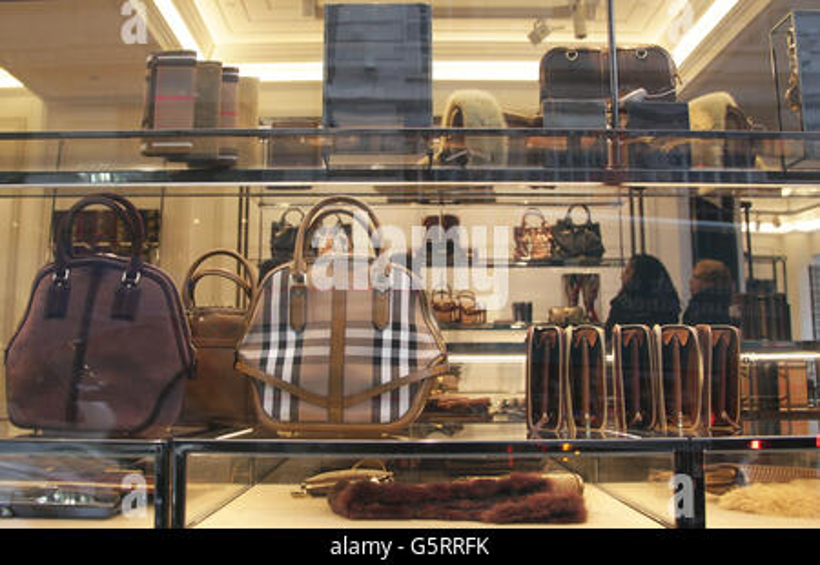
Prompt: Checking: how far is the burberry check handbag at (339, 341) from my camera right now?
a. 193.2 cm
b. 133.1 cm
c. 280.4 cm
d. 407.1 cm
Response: b. 133.1 cm

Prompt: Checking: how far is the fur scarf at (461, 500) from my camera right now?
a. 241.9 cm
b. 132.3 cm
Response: b. 132.3 cm

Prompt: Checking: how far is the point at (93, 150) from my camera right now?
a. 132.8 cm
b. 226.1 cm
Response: a. 132.8 cm

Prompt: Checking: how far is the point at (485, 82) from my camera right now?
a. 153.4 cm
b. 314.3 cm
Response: a. 153.4 cm

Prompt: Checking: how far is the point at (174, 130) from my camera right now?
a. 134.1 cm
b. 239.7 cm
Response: a. 134.1 cm

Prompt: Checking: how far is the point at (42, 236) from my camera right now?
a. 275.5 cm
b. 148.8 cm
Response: b. 148.8 cm

